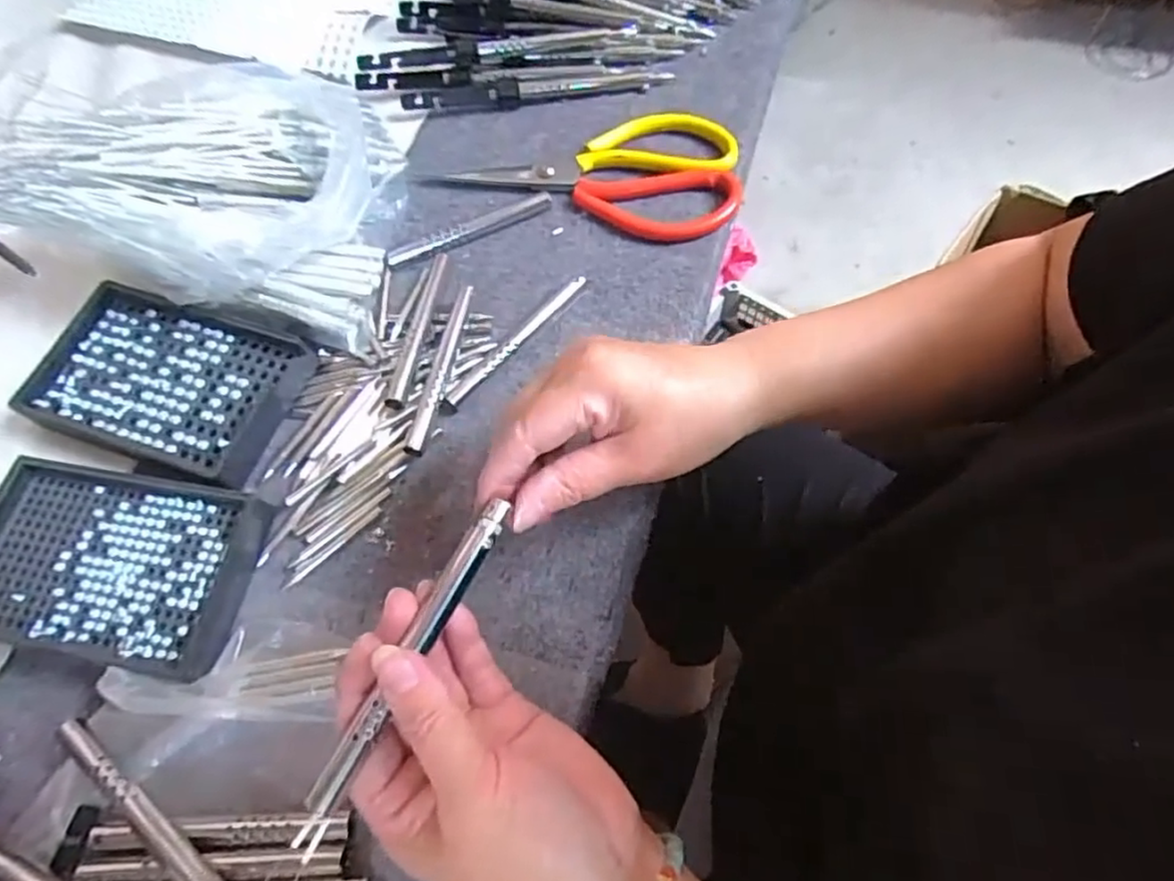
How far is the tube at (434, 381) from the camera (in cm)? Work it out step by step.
Edges: (471, 286), (411, 454)
Real span ≈ 10.2 cm
Span in the image = √((471 - 411)² + (454 - 286)²) = 178 px
Focal length ≈ 660 px
Distance from the camera = focal length × real span / span in the image = 660 × 10.2 / 178 = 37.8 cm
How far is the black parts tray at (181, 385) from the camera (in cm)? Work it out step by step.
Edges: (51, 346), (282, 420)
Real span ≈ 13.5 cm
Span in the image = √((282 - 51)² + (420 - 346)²) = 243 px
Distance from the camera = focal length × real span / span in the image = 660 × 13.5 / 243 = 36.7 cm
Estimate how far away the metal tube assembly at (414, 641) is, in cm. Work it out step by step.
Edges: (498, 499), (295, 849)
Real span ≈ 14.7 cm
Span in the image = √((498 - 295)² + (849 - 499)²) = 405 px
Distance from the camera = focal length × real span / span in the image = 660 × 14.7 / 405 = 24.0 cm
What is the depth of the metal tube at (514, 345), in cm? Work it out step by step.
Edges: (441, 410), (582, 276)
Real span ≈ 11.2 cm
Span in the image = √((582 - 441)² + (410 - 276)²) = 195 px
Distance from the camera = focal length × real span / span in the image = 660 × 11.2 / 195 = 37.9 cm
